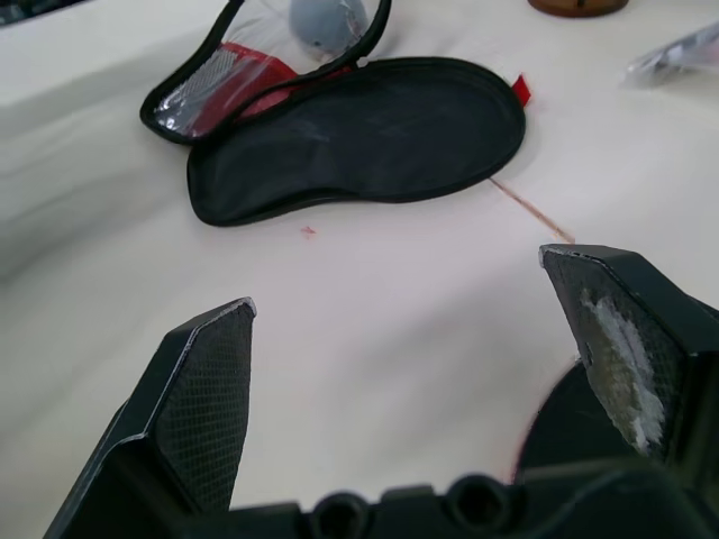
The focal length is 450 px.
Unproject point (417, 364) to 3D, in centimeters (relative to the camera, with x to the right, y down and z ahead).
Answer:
(3.3, 4.9, 22.6)

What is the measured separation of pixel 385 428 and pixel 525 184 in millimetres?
191

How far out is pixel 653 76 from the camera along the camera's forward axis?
35.3cm

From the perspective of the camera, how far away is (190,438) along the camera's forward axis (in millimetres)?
68

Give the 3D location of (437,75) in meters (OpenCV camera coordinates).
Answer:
(0.070, -0.161, 0.365)

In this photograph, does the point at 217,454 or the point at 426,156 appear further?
the point at 426,156

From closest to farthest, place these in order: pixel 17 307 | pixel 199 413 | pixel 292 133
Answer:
1. pixel 199 413
2. pixel 17 307
3. pixel 292 133

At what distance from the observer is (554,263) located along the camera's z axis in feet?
0.317

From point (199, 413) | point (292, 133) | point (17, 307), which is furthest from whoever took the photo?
point (292, 133)

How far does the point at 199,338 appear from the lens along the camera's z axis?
0.076 m

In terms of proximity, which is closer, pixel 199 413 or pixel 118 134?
pixel 199 413

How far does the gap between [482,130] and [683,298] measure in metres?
0.285

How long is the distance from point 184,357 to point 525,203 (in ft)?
0.876

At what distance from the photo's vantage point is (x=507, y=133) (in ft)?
1.050

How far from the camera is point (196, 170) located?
33.6 cm

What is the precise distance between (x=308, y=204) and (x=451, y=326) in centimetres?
13.0

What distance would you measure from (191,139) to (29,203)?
4.97 inches

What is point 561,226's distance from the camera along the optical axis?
10.84 inches

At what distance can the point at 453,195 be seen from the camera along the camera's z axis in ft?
0.979

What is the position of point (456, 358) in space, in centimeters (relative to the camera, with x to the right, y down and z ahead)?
(5.3, 4.6, 22.7)

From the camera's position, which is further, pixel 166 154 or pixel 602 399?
pixel 166 154

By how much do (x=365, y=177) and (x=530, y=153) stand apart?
4.82 inches

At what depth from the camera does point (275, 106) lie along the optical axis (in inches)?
14.44
